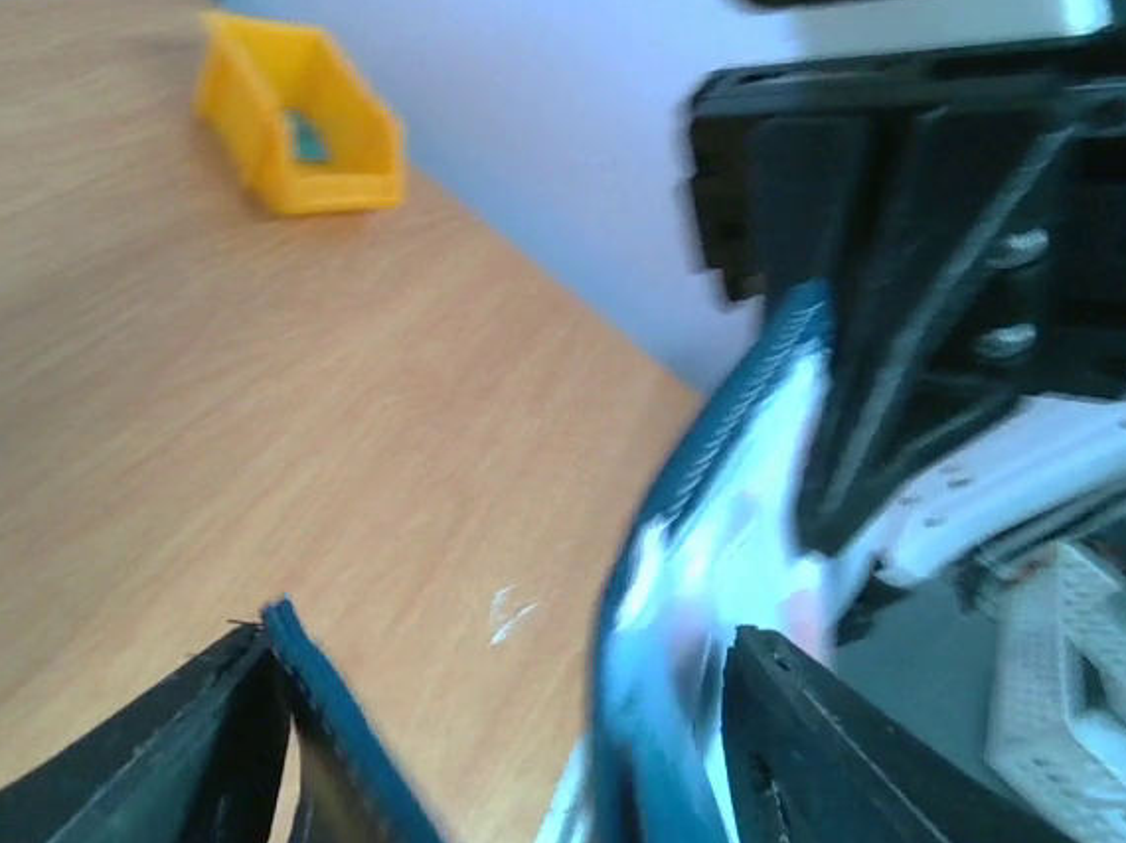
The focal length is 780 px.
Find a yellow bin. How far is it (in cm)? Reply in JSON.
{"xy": [315, 145], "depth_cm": 71.1}
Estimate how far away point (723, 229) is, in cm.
18.0
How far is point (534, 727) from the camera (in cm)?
46.0
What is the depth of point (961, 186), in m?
0.12
